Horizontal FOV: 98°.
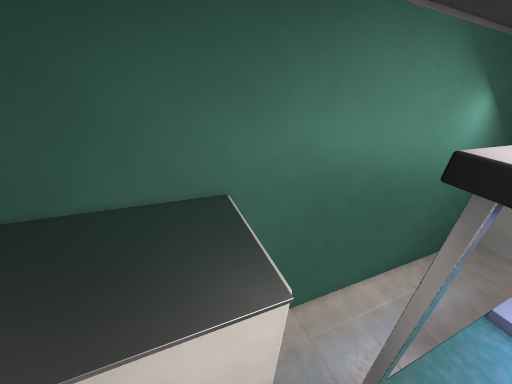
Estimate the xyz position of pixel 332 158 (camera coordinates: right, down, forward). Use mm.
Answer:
(517, -226, 1500)

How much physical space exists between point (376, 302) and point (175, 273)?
233.1cm

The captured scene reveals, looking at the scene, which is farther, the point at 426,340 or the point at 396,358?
the point at 426,340

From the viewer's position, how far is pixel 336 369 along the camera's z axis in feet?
5.68

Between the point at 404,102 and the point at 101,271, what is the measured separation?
1950 millimetres

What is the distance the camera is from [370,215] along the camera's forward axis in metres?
2.00

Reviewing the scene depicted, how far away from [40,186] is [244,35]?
41.97 inches

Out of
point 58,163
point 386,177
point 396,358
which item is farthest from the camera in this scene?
point 386,177

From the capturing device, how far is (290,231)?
1.66m

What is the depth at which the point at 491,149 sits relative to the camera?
0.53 metres

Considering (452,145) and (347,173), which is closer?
(347,173)

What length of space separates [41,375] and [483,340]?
6.189 feet

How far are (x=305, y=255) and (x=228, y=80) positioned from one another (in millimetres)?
1455

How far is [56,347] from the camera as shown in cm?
53.5

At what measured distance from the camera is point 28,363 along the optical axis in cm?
50.3

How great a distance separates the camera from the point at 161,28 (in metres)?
0.84

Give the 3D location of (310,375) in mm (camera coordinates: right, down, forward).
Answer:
(413, 1391, 1682)

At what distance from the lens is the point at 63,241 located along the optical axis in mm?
854

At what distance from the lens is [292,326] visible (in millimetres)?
2009

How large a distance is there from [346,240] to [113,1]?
6.971 ft

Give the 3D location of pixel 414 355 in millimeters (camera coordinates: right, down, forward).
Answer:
(1330, 1372, 1863)

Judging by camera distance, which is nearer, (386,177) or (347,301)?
(386,177)

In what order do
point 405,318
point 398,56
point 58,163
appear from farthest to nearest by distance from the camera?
point 398,56 > point 58,163 > point 405,318
